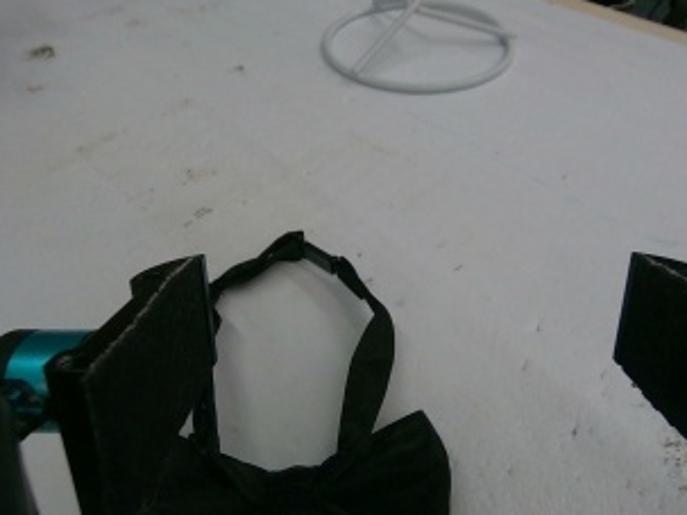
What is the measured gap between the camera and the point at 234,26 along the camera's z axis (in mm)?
392

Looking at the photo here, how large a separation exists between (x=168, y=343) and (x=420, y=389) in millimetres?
119

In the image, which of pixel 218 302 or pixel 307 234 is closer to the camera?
pixel 218 302

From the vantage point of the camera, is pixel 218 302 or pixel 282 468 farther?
pixel 218 302

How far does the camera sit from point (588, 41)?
1.159 ft

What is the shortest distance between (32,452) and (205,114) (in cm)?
20.8

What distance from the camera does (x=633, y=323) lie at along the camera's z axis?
3.60 inches

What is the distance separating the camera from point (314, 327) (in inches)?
7.90

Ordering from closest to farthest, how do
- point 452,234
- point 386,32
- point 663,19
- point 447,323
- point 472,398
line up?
point 472,398 < point 447,323 < point 452,234 < point 386,32 < point 663,19

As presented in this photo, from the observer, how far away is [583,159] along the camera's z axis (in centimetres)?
26.4

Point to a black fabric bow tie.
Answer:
(336, 466)

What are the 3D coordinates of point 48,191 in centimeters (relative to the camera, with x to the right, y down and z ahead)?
(-15.5, -3.5, 26.4)

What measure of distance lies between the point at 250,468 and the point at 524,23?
1.219 ft

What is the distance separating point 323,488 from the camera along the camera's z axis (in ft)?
0.478

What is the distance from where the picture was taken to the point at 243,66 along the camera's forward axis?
34.6 cm

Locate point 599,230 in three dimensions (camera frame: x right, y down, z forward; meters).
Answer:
(0.122, -0.013, 0.228)

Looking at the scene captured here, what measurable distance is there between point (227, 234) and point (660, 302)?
190 mm

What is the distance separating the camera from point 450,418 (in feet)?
0.564
